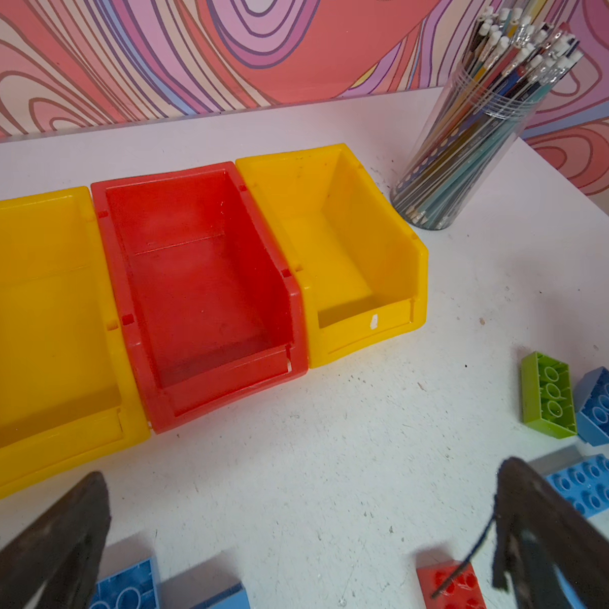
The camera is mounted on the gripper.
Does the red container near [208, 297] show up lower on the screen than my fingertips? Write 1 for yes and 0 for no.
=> 0.
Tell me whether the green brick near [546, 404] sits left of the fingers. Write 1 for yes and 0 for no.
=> 0
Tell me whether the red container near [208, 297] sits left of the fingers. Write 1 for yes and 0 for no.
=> 1
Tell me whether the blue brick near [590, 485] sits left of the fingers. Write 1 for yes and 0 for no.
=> 0
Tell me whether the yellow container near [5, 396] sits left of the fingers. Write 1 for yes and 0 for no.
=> 1
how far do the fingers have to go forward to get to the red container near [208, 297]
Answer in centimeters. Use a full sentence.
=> For the fingertips to be even with the red container near [208, 297], the arm must advance 22.6 centimeters.
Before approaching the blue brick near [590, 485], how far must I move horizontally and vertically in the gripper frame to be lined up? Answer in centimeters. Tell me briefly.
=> It's 25.2 centimeters to the right and 15.6 centimeters down.
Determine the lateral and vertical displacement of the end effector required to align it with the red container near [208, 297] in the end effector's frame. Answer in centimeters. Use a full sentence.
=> The gripper should go 5.8 centimeters to the left and 5.5 centimeters down.
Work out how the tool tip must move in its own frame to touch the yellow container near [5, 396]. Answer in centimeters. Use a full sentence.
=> Shift 19.7 centimeters to the left, 8.6 centimeters down and 13.7 centimeters forward.
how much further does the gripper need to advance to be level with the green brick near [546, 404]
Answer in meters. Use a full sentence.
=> The gripper's remaining advance to be level with the green brick near [546, 404] is 0.162 meters.
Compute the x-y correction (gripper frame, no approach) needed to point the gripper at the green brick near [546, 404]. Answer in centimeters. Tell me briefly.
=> Go 24.0 centimeters to the right and 12.3 centimeters down.
